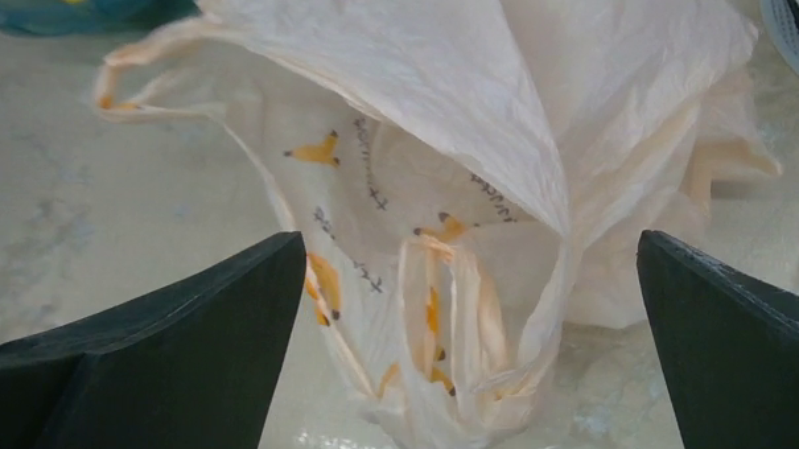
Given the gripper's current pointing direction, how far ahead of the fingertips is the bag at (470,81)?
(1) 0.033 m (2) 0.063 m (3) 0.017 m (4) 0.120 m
4
